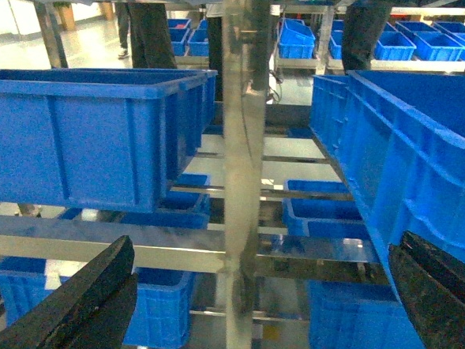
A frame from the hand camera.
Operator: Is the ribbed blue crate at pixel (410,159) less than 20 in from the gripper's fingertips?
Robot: yes
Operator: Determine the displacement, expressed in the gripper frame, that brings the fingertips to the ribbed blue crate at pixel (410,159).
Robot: 6.3 in to the right, then 3.2 in down, then 7.8 in forward
